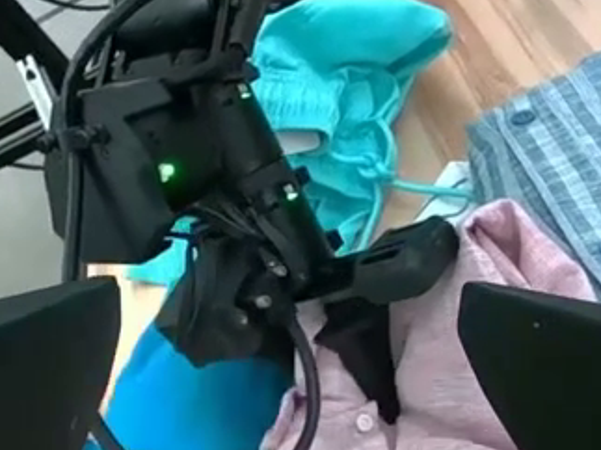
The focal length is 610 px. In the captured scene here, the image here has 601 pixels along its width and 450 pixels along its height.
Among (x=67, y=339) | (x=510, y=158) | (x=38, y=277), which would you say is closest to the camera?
(x=67, y=339)

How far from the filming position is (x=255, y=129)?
28.4 cm

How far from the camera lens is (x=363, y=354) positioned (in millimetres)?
319

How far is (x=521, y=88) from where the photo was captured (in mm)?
466

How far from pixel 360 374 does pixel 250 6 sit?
19.3 cm

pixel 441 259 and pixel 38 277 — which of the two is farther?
pixel 38 277

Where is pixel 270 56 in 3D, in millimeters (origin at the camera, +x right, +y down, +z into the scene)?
(-22, -118, 421)

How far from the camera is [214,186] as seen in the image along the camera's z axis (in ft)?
0.88

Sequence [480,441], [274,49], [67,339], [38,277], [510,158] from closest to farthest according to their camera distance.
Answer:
[67,339]
[480,441]
[510,158]
[274,49]
[38,277]

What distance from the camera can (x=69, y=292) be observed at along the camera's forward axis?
83mm

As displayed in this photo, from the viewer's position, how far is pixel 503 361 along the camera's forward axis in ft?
0.33

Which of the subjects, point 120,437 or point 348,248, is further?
point 348,248

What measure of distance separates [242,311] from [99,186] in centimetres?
8.7

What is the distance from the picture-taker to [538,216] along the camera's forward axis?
0.34 meters

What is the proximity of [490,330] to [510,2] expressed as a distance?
1.592 feet

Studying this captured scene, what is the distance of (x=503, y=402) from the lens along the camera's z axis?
4.00 inches

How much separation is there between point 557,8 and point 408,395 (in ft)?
1.16

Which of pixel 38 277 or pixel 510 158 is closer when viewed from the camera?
pixel 510 158

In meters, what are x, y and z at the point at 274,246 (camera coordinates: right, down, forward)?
(-0.013, 0.010, 0.282)

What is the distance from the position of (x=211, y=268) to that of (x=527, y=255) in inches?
6.18

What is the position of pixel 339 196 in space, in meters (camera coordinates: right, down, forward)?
(0.027, -0.021, 0.449)

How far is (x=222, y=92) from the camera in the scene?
276mm
